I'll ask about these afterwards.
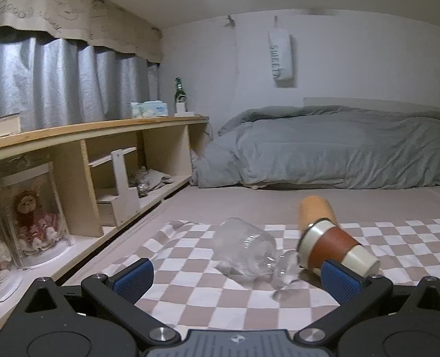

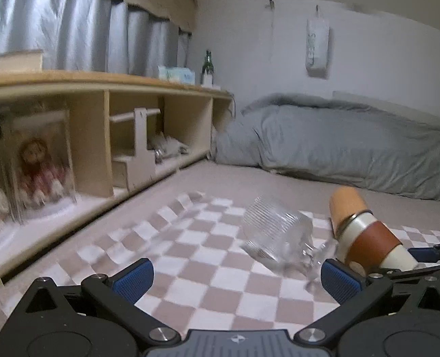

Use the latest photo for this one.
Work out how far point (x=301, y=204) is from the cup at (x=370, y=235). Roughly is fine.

475 millimeters

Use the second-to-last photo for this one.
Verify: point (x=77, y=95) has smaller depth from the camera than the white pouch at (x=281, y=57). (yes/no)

Yes

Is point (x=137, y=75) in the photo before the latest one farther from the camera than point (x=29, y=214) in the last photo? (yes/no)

Yes

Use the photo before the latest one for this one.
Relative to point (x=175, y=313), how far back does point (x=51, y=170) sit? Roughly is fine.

218 millimeters

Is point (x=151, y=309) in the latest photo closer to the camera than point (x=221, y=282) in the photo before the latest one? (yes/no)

Yes

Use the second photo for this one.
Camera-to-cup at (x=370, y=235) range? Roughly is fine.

263 millimeters

